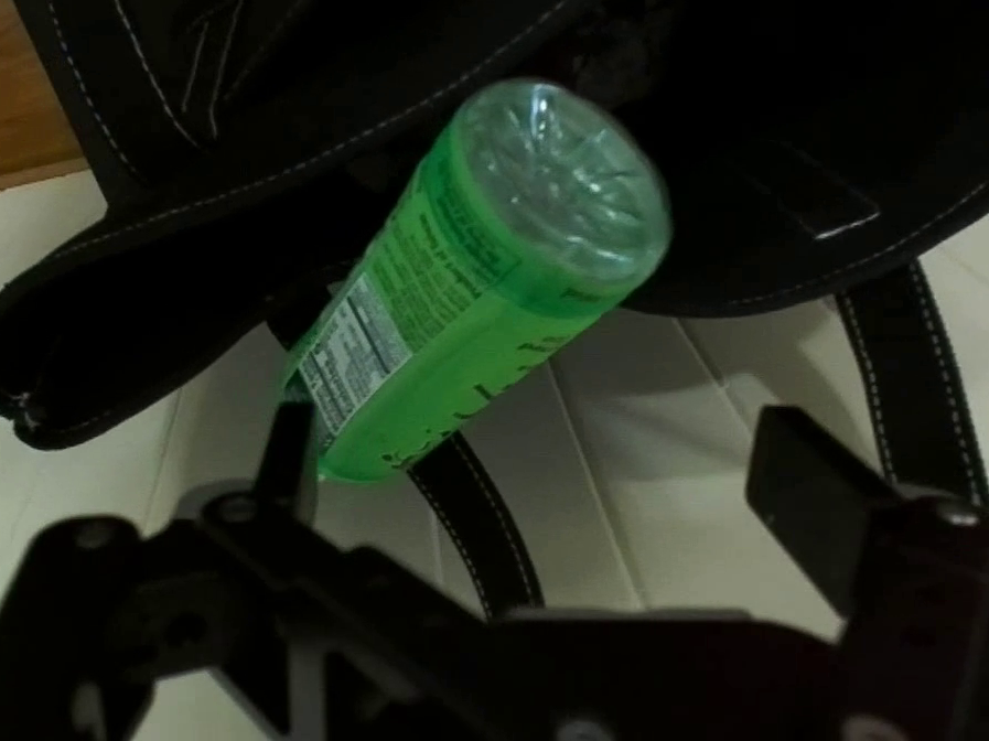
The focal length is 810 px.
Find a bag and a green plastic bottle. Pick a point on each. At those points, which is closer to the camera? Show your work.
Bag: at (839, 92), depth ≈ 37.8 cm
Green plastic bottle: at (520, 240), depth ≈ 19.5 cm
Compare the depths: 19.5 < 37.8
Closer: green plastic bottle
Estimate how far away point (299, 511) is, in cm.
12.9
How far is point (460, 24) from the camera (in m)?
0.269
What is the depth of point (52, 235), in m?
0.877
